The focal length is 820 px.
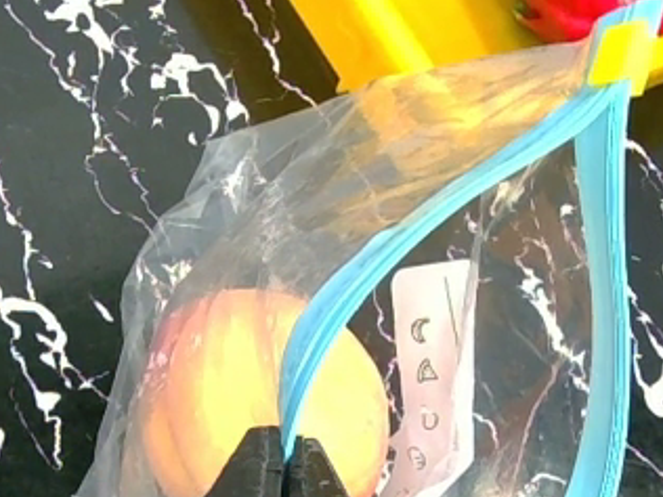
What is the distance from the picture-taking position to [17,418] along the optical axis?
273 millimetres

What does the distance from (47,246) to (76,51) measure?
92 mm

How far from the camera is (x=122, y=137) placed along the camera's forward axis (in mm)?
335

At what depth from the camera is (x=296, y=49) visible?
0.381 m

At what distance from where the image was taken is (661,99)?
0.429m

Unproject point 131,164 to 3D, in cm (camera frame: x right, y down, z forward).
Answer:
(-8.0, -3.3, 33.1)

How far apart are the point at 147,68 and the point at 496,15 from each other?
0.174 m

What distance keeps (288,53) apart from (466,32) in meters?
0.090

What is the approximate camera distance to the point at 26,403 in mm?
276

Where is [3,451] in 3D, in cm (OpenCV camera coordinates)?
(-11.1, 6.8, 26.6)

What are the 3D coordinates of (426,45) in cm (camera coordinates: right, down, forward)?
(4.4, -9.3, 39.7)

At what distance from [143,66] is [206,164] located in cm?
5.5

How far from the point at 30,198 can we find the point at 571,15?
236mm

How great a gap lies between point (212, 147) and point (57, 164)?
0.062m

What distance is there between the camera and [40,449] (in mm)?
270

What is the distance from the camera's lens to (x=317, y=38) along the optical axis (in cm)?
37.7

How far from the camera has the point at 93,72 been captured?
346 millimetres

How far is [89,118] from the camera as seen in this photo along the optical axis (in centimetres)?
33.5
